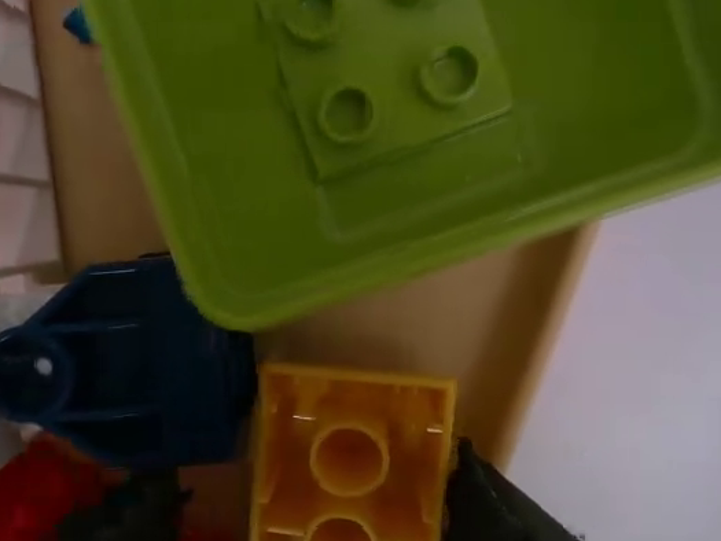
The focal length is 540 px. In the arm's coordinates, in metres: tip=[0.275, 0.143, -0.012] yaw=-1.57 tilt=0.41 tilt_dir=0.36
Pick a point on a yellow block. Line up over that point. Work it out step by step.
Yellow block: at (346, 503)
Spot straight below the gripper: (313, 485)
Gap right in the image ≈ 0.006 m
Gap up in the image ≈ 0.000 m
Image right, in the arm's axes = (cos(yaw), sin(yaw)) = (cos(-1.57), sin(-1.57)) = (0.001, -1.000)
Image up, in the arm's axes = (-sin(yaw), cos(yaw)) = (1.000, 0.001)
Move = gap right × image right + gap up × image up = 0.006 × (0.001, -1.000) + 0.000 × (1.000, 0.001) = (0.000, -0.006) m
Goal = tip + move = (0.275, 0.143) + (0.000, -0.006) = (0.275, 0.137) m
Distance to move = √(0.000² + (-0.006)²) = 0.006 m
Lined up already (within 0.02 m)? 0.006 < 0.02, so yes
